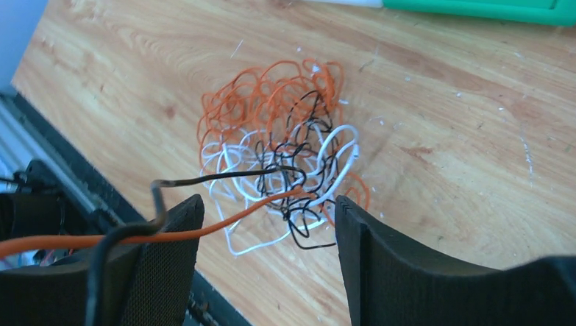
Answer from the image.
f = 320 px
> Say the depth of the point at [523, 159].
around 22 centimeters
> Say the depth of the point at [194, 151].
around 33 centimeters
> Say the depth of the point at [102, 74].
around 41 centimeters
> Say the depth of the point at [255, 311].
around 28 centimeters
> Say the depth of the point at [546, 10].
around 20 centimeters
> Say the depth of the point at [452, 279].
around 5 centimeters
